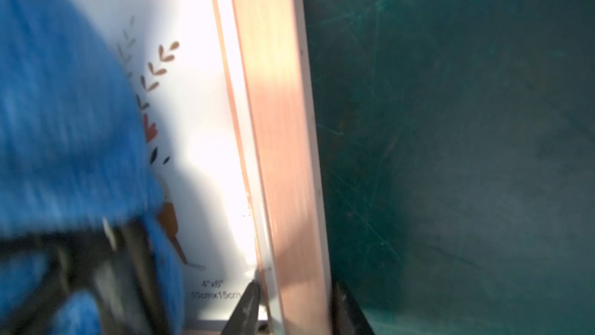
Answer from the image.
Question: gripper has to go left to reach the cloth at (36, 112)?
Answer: Yep

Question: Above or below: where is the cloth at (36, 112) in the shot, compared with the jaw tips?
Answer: Above

